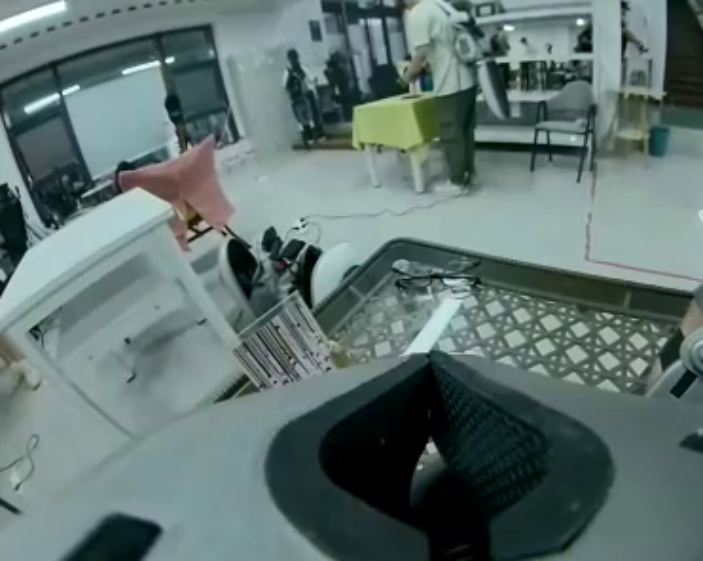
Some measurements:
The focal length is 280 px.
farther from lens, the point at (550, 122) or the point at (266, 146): the point at (266, 146)
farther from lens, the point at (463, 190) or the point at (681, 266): the point at (463, 190)
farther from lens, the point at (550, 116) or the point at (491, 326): the point at (550, 116)
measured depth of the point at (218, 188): 188 centimetres
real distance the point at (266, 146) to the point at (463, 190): 380 centimetres
